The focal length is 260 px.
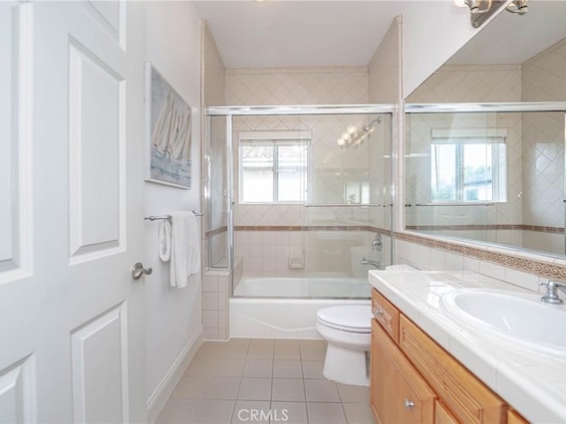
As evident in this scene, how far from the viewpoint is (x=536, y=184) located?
1.06m

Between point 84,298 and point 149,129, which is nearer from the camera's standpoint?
point 84,298

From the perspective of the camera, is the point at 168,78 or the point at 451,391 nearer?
the point at 451,391

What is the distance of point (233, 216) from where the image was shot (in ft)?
8.68

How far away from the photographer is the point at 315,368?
1.85m

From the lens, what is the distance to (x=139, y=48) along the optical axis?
3.32 feet

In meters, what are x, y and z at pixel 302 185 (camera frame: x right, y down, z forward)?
(0.21, -0.30, 2.95)

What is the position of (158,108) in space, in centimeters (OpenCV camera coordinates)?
(-68, -56, 139)

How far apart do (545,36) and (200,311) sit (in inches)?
100

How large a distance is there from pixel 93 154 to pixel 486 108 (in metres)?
1.68

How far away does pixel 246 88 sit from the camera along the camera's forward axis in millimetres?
3106

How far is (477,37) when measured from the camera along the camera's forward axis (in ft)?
4.41

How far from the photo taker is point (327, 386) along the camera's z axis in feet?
5.47

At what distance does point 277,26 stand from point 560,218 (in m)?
2.42

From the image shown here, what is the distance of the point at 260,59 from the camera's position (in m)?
2.88

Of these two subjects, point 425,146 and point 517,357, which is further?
point 425,146

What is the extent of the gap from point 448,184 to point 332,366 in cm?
139

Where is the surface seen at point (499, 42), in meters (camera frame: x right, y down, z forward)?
(0.98, -0.77, 1.22)

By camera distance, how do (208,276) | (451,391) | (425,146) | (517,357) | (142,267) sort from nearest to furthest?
(517,357) → (451,391) → (142,267) → (425,146) → (208,276)

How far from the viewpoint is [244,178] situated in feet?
10.3

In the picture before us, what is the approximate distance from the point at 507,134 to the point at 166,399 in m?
2.23

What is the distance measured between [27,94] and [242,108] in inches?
78.5

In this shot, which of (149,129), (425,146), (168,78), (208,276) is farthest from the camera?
(208,276)
